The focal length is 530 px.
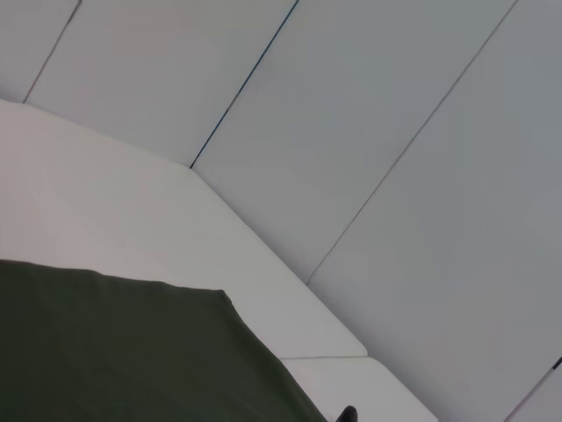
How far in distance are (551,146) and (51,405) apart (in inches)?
30.12

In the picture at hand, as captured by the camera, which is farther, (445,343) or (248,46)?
(248,46)

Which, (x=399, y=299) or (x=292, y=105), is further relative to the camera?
(x=292, y=105)

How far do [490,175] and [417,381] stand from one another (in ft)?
1.157

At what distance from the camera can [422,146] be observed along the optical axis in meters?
0.935

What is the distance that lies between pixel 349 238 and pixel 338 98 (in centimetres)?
27.6

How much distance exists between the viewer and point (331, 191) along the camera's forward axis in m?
1.020

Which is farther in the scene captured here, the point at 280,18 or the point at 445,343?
the point at 280,18

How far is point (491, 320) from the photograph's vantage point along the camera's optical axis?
83.0 cm

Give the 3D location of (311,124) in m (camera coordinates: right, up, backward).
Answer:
(0.071, 0.180, -1.065)

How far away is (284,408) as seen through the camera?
0.552 metres

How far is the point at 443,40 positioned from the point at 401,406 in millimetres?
613

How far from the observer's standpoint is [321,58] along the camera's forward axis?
1073 millimetres

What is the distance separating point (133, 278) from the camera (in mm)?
604

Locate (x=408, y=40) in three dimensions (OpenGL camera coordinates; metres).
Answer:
(0.242, 0.317, -0.978)

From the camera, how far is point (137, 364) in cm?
47.3

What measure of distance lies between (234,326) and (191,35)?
616 mm

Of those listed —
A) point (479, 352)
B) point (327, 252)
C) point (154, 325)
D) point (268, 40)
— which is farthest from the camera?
point (268, 40)

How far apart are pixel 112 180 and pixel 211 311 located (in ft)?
1.013

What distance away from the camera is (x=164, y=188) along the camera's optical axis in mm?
963

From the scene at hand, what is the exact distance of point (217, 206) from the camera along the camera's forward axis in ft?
3.540

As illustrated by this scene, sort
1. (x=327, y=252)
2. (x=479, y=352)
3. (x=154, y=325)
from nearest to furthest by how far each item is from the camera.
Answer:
1. (x=154, y=325)
2. (x=479, y=352)
3. (x=327, y=252)

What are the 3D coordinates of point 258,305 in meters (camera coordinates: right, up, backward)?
(-0.024, -0.130, -0.764)
